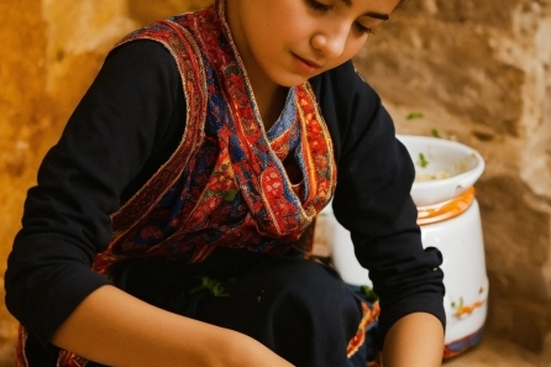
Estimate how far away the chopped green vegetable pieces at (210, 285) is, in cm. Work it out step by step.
Opposite edges: (198, 283), (229, 293)
Real size ≈ 6.8 cm
Size in pixels = sqrt((229 - 198)^2 + (293 - 283)^2) = 33 px
Focal length ≈ 1200 px
Distance = focal length * real size / size in pixels = 1200 * 6.8 / 33 = 247.3 cm
